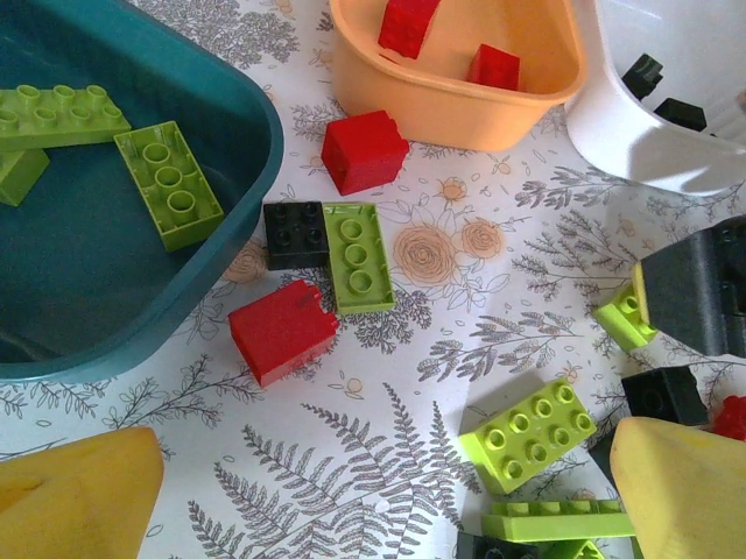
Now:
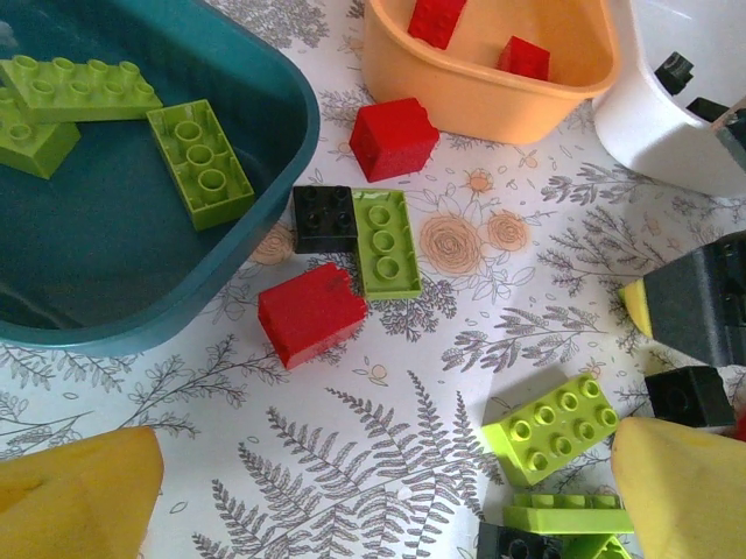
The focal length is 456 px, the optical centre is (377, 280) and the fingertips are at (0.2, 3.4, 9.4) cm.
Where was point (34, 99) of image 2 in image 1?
out of view
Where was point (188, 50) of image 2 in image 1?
[153, 72]
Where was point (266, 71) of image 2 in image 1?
[229, 92]
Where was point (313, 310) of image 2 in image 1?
[286, 328]
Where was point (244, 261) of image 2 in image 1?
[216, 280]
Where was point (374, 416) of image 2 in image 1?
[350, 430]
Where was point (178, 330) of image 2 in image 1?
[152, 351]
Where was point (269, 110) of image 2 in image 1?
[236, 129]
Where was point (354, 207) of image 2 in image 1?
[326, 222]
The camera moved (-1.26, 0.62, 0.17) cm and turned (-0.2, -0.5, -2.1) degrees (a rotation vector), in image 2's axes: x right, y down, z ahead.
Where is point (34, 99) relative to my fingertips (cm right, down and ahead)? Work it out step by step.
Same point in image 1: out of view, so can't triangulate
Estimated depth ≈ 20.7 cm
Right of the camera ≈ -15.8 cm
Down from the camera ≈ -8.3 cm
Offset = (right, down, depth) - fingertips = (-15.8, -8.3, 20.7) - (0.2, 3.4, 9.4) = (-16.0, -11.7, 11.3) cm
Is that point where the fingertips would close? no
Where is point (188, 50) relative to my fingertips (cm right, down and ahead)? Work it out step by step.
Same point in image 1: (153, 72)
Lens distortion: small
With the camera's turn undone = (153, 72) rotated by (0.2, 0.5, 2.1) degrees = (165, 63)
Disparity in x = 165 - 188 = -23 px
Pixels from centre = 165 - 377 = -212 px
Depth = (focal length * move right - pixels from centre * move ahead) / disparity = (456 * (-1.26) - (-212) * 0.17) / (-23) = (-574.56 - (-36.04)) / (-23) = -538.52 / (-23) = 23.4 cm
Right of the camera ≈ -9.8 cm
Down from the camera ≈ -12.0 cm
Offset = (right, down, depth) - fingertips = (-9.8, -12.0, 23.4) - (0.2, 3.4, 9.4) = (-10.0, -15.4, 14.0) cm
Is that point where the fingertips would close? no
